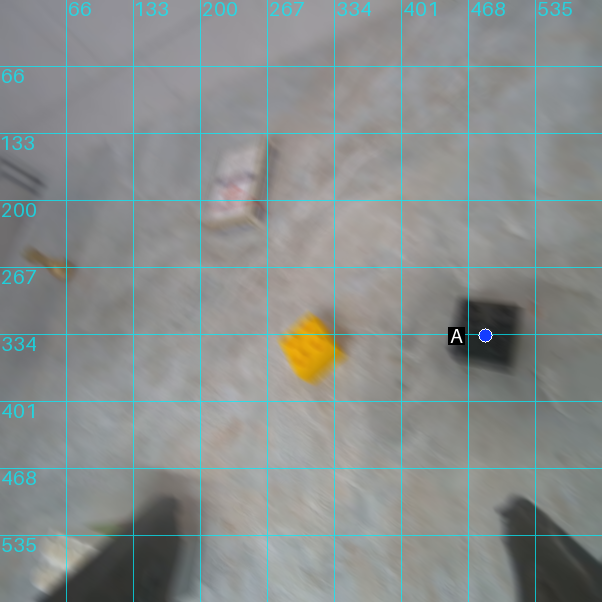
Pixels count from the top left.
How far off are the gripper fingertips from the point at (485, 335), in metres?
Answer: 0.131 m
